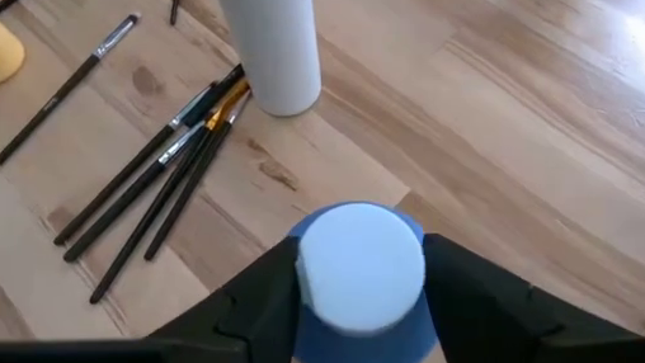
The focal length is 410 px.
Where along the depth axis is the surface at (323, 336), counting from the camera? Roughly 10.3 centimeters from the viewpoint.
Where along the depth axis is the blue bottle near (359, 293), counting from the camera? Roughly 8.5 centimeters from the viewpoint.
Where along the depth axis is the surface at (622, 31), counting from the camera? Roughly 30.1 centimeters from the viewpoint.
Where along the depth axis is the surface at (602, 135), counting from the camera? Roughly 27.0 centimeters from the viewpoint.
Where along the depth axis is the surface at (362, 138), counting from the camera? Roughly 28.2 centimeters from the viewpoint.
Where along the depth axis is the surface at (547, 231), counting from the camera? Roughly 24.8 centimeters from the viewpoint.
